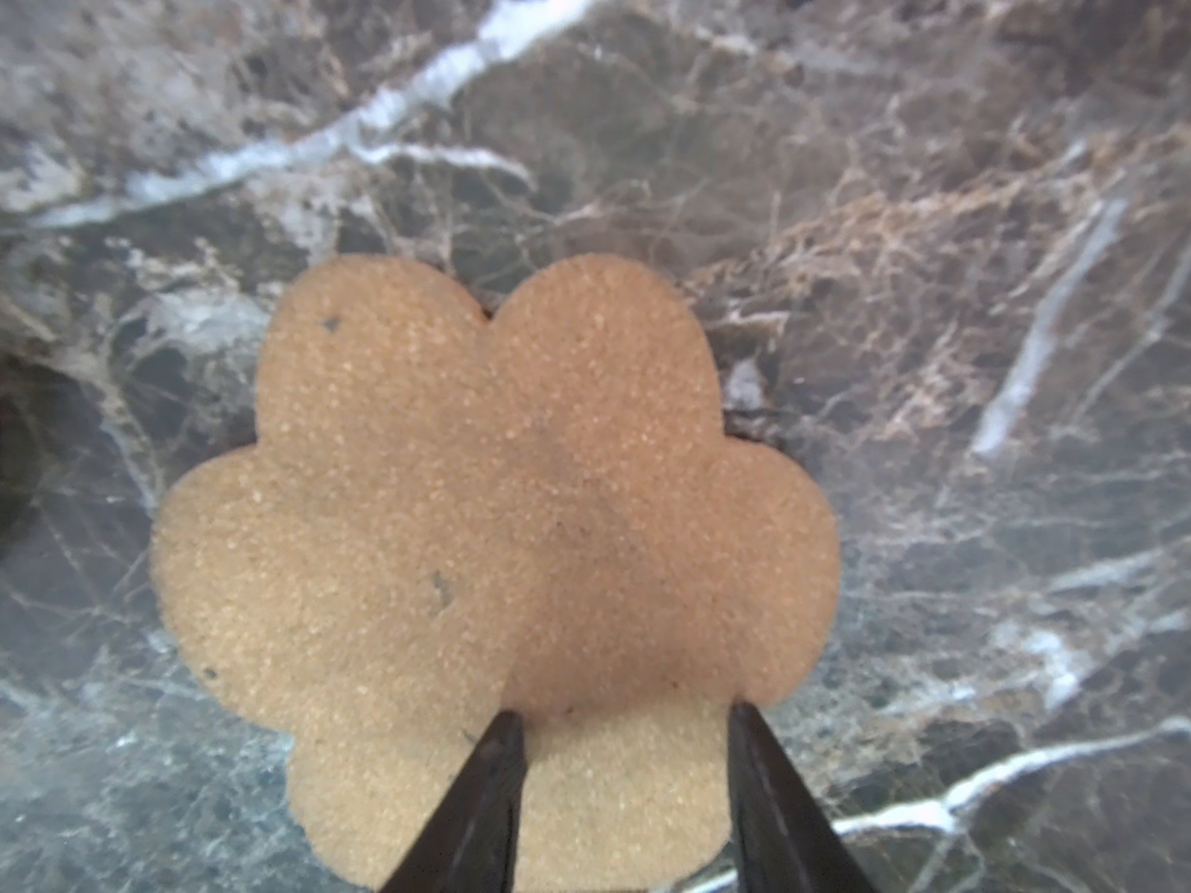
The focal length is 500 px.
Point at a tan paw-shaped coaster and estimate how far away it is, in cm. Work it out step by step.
Position in the image: (492, 525)
Edges: (153, 573), (838, 573)
Span in pixels = 838 - 153 = 685 px
Real span ≈ 11.8 cm
Depth = focal length · real span / span in pixels = 500 · 11.8 / 685 = 8.6 cm
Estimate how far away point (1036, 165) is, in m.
0.078
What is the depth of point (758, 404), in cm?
8.7
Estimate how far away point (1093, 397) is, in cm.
8.8
